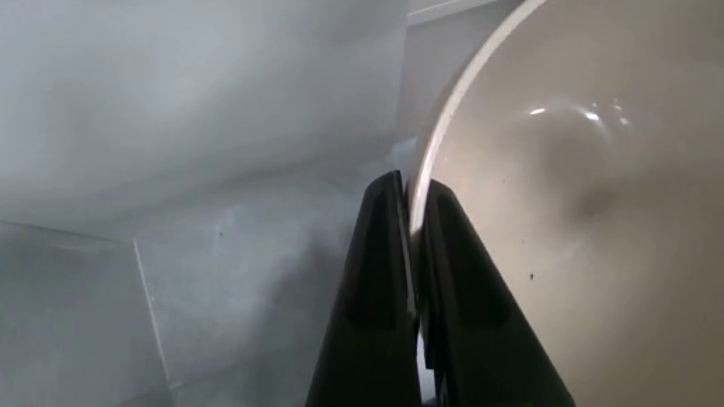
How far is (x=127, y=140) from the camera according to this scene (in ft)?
1.110

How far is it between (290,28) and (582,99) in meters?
0.168

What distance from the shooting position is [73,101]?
26.8 cm

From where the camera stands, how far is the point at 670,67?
15.2 centimetres

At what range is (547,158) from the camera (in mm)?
171

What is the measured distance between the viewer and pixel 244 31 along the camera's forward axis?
0.829 feet

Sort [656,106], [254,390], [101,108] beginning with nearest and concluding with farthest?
[656,106], [101,108], [254,390]

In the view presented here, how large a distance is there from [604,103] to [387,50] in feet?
0.617

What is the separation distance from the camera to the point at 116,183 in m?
0.415

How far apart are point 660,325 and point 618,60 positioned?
0.320ft

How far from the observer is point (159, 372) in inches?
26.89

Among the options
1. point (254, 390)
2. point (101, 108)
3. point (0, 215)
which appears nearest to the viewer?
point (101, 108)

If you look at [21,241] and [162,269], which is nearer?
[21,241]

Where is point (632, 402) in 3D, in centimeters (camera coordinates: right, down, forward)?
(9.2, 6.8, 15.0)

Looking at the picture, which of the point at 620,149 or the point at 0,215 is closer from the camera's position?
the point at 620,149

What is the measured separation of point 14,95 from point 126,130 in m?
0.079

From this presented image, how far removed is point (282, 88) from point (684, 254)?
0.265 metres

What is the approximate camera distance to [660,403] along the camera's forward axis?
0.480 ft

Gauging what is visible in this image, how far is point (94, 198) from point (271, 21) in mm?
288

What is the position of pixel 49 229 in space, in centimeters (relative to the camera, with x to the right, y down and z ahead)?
(-32.4, 2.7, 47.5)

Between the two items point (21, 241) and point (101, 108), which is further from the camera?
point (21, 241)

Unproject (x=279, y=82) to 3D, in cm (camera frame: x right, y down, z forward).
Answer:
(-5.8, -8.5, 32.2)

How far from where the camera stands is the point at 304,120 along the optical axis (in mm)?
406
